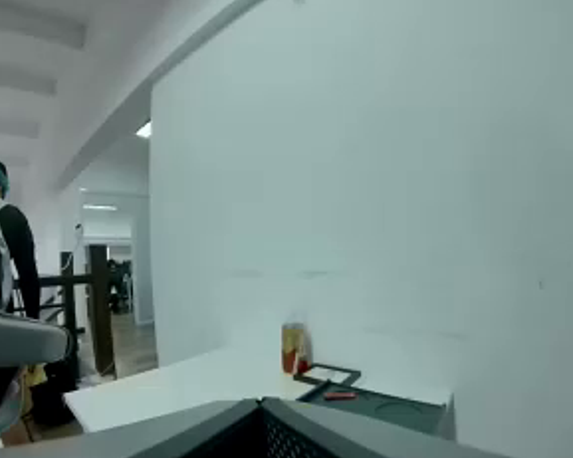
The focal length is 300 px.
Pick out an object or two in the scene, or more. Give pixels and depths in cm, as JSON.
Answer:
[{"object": "box", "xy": [393, 401], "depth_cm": 47.8}]

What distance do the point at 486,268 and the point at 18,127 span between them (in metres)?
5.410

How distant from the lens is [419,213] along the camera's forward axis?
2.245ft

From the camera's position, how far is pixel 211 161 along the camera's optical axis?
1.173m

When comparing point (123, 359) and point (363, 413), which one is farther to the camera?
point (123, 359)

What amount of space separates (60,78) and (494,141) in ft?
16.387

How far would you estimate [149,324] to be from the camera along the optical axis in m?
3.750

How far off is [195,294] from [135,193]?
3.597 meters

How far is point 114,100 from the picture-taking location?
1836mm

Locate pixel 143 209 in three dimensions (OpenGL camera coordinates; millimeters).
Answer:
(-2024, 308, -4002)

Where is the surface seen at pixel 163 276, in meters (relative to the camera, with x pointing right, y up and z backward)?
(-0.599, -0.227, -1.374)

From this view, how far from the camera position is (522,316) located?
0.529 meters

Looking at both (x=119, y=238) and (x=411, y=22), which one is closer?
(x=411, y=22)

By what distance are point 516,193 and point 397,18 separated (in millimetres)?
551

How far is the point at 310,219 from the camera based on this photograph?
872 mm

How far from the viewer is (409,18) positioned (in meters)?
0.701

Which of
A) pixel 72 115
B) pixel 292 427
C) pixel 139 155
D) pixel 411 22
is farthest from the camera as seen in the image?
pixel 139 155

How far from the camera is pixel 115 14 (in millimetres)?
2063
